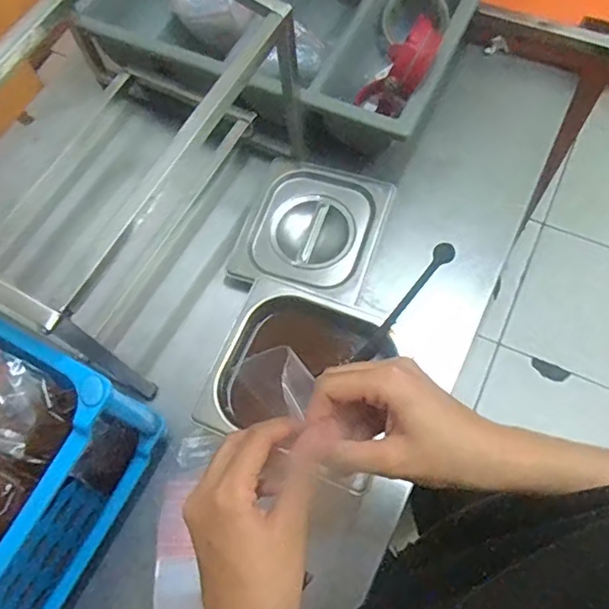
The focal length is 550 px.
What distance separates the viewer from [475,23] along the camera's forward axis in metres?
0.771

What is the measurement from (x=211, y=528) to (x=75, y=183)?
0.669 m

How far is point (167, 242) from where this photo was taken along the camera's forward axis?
0.721 meters

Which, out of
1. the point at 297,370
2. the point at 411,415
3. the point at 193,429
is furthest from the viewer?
the point at 193,429

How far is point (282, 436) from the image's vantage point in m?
0.325

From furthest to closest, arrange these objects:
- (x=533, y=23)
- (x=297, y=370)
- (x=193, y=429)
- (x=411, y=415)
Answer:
(x=533, y=23), (x=193, y=429), (x=297, y=370), (x=411, y=415)

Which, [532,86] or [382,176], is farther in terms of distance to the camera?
[532,86]

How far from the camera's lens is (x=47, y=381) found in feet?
1.463

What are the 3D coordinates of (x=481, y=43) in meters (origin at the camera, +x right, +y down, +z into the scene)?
(0.254, -0.375, 0.784)

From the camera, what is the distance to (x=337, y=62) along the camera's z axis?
2.695 ft

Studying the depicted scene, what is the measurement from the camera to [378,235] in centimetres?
66.8

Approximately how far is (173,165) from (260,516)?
52.3 cm

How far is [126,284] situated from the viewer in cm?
69.2

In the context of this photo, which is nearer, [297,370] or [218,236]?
[297,370]

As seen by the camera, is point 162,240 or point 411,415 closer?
point 411,415

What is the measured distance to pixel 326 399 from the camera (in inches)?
13.10

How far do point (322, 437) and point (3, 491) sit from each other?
0.271 meters

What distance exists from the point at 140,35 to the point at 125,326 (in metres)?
0.393

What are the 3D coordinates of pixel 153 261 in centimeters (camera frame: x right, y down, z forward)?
(-19.7, -5.7, 71.4)

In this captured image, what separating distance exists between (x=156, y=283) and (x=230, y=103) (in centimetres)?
24.9

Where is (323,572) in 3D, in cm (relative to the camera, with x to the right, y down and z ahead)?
(1.8, 26.0, 53.0)

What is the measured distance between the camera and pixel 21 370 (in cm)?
44.3

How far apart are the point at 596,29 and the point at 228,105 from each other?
0.500 meters
